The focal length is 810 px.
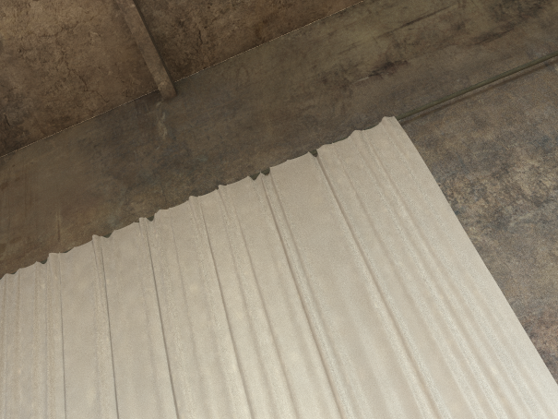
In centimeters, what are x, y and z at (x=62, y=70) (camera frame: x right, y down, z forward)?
(-294, -187, 1114)

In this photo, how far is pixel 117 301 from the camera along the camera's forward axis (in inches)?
331

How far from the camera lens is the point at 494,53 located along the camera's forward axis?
9.80 m

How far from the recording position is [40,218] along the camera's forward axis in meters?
10.3

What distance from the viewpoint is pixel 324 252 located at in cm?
803

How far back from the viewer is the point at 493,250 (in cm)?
764

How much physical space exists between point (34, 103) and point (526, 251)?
7.04 m

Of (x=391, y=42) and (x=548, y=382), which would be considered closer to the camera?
(x=548, y=382)

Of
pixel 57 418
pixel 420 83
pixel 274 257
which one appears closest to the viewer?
pixel 57 418

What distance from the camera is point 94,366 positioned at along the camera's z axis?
25.7ft

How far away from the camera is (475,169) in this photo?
8506 millimetres

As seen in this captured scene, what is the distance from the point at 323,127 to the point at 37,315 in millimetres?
3950

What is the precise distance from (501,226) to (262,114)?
3.68m

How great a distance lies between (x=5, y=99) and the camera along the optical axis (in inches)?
440

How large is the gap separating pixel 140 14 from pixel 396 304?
5.53m

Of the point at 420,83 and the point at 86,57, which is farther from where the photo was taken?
the point at 86,57

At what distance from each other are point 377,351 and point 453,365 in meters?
0.67

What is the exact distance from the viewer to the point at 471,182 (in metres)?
8.38

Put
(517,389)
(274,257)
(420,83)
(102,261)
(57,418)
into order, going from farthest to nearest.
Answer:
1. (420,83)
2. (102,261)
3. (274,257)
4. (57,418)
5. (517,389)

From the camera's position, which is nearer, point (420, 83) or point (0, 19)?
point (420, 83)

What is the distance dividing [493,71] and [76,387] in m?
5.76

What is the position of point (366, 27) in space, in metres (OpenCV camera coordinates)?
(1.12, -2.34, 11.07)

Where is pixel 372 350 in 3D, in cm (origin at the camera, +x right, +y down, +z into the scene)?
(81, 122, 700)
